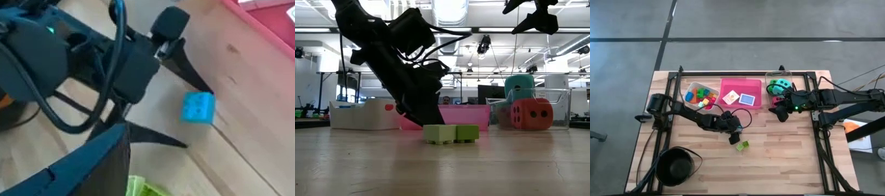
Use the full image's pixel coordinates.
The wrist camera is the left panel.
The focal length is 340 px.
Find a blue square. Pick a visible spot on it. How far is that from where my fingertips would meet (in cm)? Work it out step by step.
Where the fingertips would meet: at (222, 141), depth ≈ 10.9 cm
Blue square: at (198, 108), depth ≈ 38.5 cm
Forward = object depth - fingertip depth = 38.5 - 10.9 = 27.6 cm
Right of the fingertips ≈ 0.0 cm
Down from the fingertips ≈ 1.0 cm
Distance = sqrt(forward^2 + right^2 + down^2) = sqrt(27.6^2 + 0.0^2 + 1.0^2) = 27.6 cm
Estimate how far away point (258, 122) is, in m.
0.37
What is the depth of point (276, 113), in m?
0.36
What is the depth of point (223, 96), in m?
0.40
